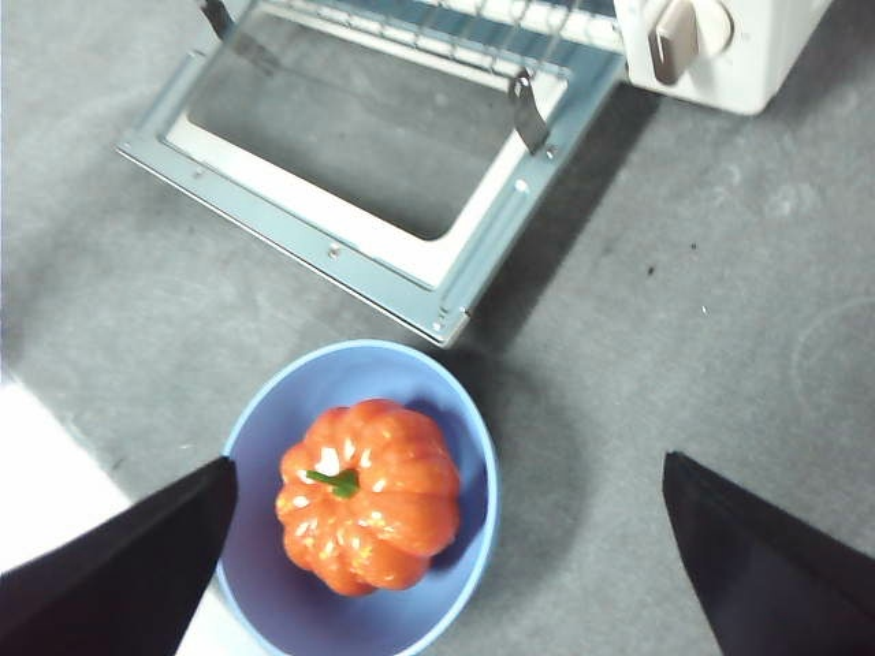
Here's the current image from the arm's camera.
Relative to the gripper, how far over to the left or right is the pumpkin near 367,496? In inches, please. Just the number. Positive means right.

-1.3

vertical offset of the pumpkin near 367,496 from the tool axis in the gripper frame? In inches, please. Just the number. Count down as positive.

3.3

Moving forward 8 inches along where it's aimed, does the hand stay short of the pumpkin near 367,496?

no

